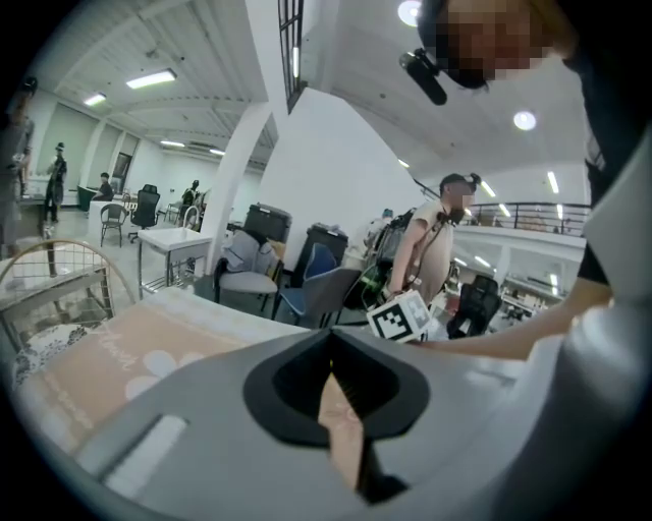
[request] which one is more distant the point at 324,164 or the point at 210,197
(A) the point at 210,197 (B) the point at 324,164
[reply] (B) the point at 324,164
[request] Compute the depth of the point at 281,240 in camera coordinates.
(A) 2.99 m (B) 4.49 m (C) 1.99 m
[reply] (C) 1.99 m
[request] closest to cam between the point at 276,162 and the point at 447,145?
(A) the point at 276,162 (B) the point at 447,145
[reply] (A) the point at 276,162
[request] For this image, determine the depth of the point at 243,275.
(A) 2.35 m (B) 1.17 m
[reply] (B) 1.17 m
